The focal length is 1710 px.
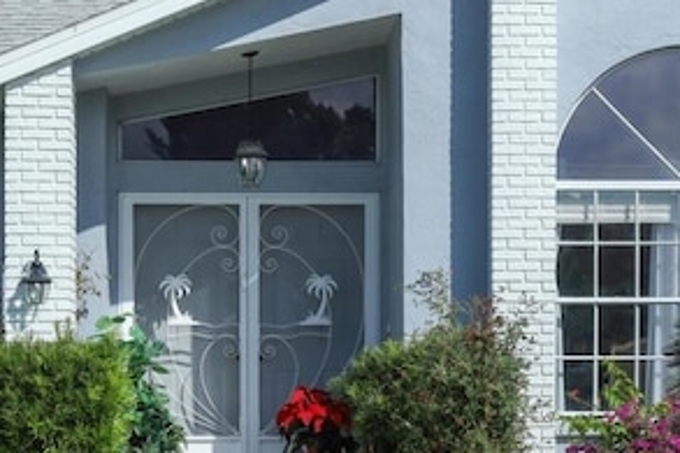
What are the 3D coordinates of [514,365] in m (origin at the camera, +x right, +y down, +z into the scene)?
(1.29, 1.03, 12.57)

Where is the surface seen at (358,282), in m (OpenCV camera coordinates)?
(0.17, 0.50, 15.29)

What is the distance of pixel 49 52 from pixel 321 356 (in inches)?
144

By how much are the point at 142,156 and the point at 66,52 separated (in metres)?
1.69

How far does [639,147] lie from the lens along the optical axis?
1397 cm

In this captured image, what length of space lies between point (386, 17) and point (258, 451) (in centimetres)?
405

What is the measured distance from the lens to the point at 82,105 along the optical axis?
14814 millimetres

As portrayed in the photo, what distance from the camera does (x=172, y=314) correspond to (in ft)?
50.0

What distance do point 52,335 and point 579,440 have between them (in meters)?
4.31

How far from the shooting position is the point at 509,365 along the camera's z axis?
41.1ft

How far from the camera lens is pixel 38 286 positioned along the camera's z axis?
13.9m

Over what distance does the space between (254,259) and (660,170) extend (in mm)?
3705

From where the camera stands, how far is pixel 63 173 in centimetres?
1394

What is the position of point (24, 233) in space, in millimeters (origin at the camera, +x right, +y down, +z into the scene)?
(-2533, 60, 13913)

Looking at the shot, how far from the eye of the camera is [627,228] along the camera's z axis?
13918mm

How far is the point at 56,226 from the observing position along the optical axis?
1394cm

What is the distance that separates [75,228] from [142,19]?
75.3 inches

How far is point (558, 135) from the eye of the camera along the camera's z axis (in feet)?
45.2
